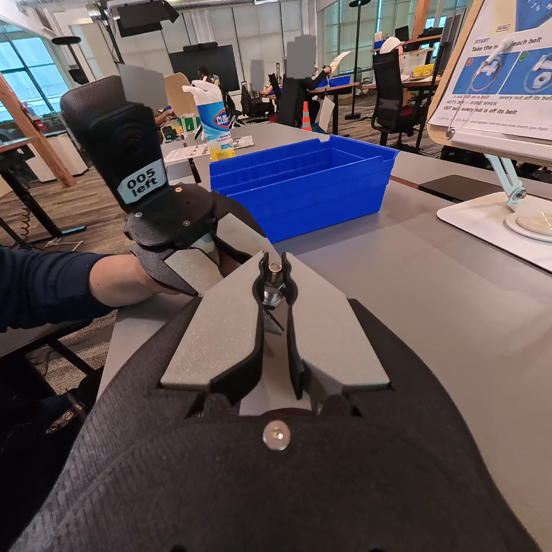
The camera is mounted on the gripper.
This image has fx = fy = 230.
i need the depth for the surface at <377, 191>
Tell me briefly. Roughly 398 mm.
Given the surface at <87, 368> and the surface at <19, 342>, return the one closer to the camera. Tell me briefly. The surface at <19, 342> is in front.
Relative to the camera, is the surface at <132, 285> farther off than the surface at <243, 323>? Yes.
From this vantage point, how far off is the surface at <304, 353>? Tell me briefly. Estimated at 72 mm.
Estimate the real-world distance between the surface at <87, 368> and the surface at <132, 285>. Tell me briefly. Around 919 mm.
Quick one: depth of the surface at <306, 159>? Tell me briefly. Depth: 522 mm.
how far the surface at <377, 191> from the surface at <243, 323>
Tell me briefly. Just about 399 mm.
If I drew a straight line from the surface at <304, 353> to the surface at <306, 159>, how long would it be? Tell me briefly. The distance is about 537 mm.
